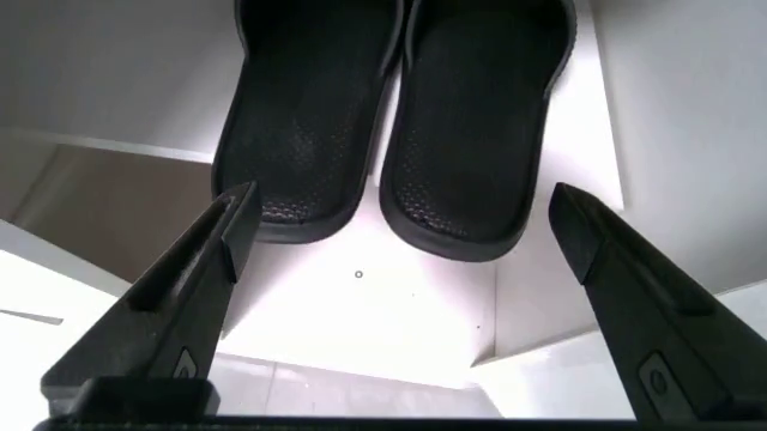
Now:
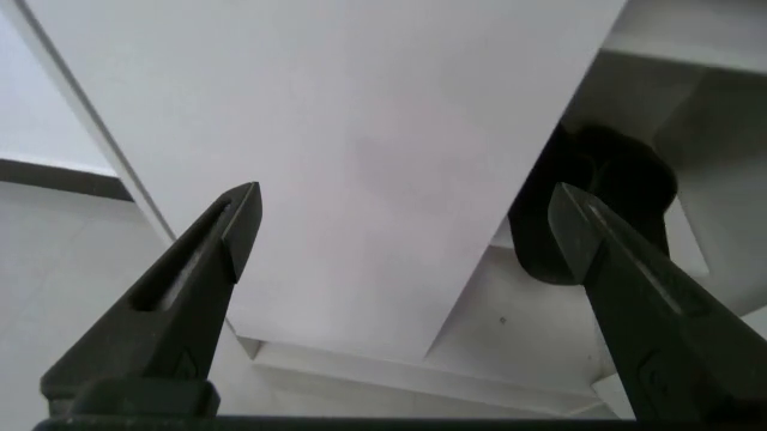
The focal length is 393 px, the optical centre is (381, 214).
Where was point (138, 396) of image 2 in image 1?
on the gripper
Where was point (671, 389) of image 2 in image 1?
on the gripper
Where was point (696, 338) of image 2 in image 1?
on the gripper
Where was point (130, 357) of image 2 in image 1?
on the gripper
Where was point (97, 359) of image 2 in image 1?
on the gripper
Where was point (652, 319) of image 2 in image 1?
on the gripper
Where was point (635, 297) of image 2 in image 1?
on the gripper
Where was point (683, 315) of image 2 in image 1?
on the gripper
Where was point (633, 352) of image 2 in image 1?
on the gripper
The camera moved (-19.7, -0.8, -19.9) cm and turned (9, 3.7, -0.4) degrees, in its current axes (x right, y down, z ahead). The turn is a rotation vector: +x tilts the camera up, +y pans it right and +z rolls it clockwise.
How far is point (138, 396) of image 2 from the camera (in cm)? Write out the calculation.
In image 1: it moves with the camera, so can't triangulate
Depth ≈ 5.9 cm
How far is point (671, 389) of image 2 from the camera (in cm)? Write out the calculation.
In image 1: it moves with the camera, so can't triangulate
Depth ≈ 7.4 cm
